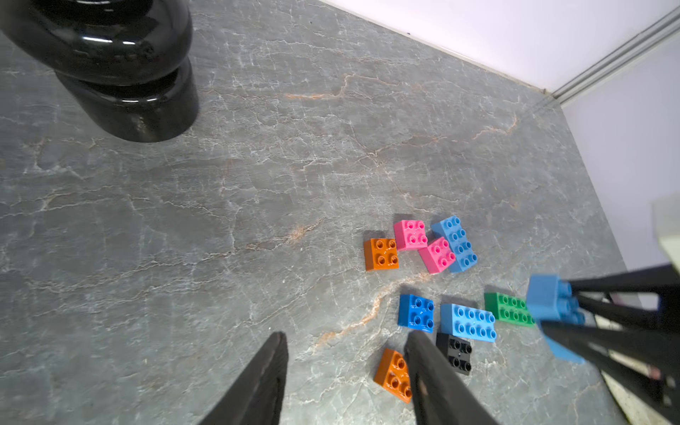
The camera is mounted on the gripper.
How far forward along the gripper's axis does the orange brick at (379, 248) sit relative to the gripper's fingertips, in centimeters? Approx. 15.2 centimeters
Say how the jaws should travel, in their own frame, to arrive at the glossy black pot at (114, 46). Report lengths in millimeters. Left by 145 millimeters, up by 106 millimeters, forward by 117 millimeters
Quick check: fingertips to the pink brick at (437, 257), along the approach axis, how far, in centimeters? Approx. 17.3 centimeters
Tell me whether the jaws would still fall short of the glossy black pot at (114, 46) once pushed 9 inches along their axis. No
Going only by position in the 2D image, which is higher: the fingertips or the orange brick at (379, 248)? The orange brick at (379, 248)
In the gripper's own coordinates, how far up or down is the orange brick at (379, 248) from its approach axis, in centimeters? Down by 6.5 centimeters
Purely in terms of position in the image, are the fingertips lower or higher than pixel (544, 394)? Higher
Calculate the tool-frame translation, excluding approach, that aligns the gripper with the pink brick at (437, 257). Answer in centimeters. Right by 11.6 centimeters, down by 9.3 centimeters
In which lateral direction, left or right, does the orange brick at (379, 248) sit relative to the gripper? Right
